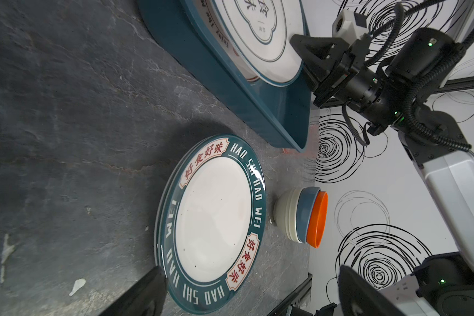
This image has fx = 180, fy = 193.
Q: Which is closer to the fingertips of the gripper in this image, the top plate @ x=261, y=23 or the dark teal plastic bin @ x=182, y=23?
A: the dark teal plastic bin
Q: Image question: is the blue bowl @ x=308, y=194 up or down from the dark teal plastic bin @ x=182, y=23?
A: down
Q: Would getting the dark teal plastic bin @ x=182, y=23 to the blue bowl @ x=308, y=194 involve moving it closer to the camera or farther from the camera?
A: farther
Q: is the blue bowl @ x=308, y=194 on the right or left of the robot hand in this shot?
A: right
